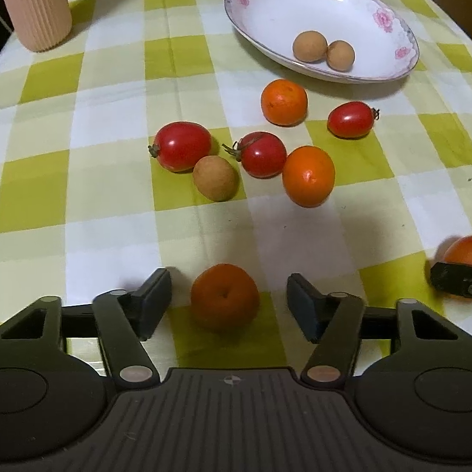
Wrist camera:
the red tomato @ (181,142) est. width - 1.3 inches.
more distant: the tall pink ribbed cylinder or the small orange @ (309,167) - The tall pink ribbed cylinder.
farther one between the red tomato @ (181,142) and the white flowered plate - The white flowered plate.
